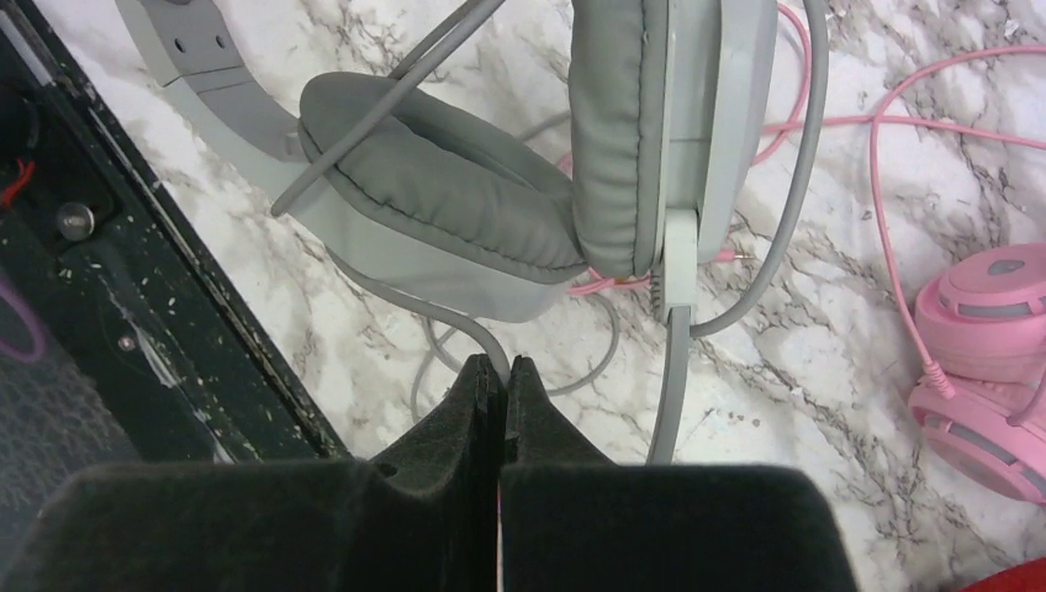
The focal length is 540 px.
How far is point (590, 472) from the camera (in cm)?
3.3
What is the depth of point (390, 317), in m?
0.407
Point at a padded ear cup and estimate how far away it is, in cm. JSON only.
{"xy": [619, 48], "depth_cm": 11.8}
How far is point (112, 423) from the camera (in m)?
0.429
